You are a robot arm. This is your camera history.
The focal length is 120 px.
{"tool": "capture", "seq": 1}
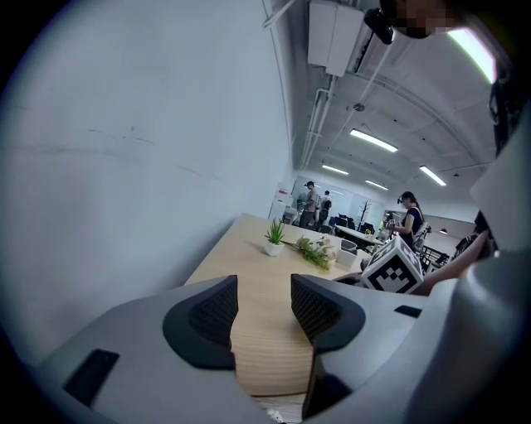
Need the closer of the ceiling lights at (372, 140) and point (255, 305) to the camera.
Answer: point (255, 305)
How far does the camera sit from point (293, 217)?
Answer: roughly 3.55 meters
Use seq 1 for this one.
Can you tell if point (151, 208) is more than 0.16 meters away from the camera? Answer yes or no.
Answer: yes
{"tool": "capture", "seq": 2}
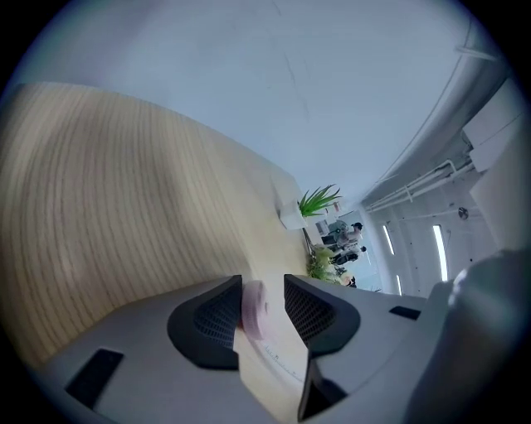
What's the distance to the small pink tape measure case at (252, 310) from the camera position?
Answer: roughly 0.08 meters
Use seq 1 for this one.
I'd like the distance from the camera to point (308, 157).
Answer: roughly 4.25 meters
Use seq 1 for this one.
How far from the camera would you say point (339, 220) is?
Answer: roughly 3.61 meters
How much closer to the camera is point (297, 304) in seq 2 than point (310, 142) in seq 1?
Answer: 3.21 meters
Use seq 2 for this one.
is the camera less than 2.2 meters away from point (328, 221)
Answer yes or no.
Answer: no
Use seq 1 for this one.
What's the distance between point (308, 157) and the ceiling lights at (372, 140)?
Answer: roughly 2.35 meters
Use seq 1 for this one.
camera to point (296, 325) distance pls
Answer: roughly 0.18 meters
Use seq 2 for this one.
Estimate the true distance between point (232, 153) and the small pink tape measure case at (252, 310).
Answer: roughly 0.23 meters
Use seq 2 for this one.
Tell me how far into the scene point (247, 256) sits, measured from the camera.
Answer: roughly 0.14 meters
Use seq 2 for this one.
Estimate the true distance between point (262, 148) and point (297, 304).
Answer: roughly 0.61 meters
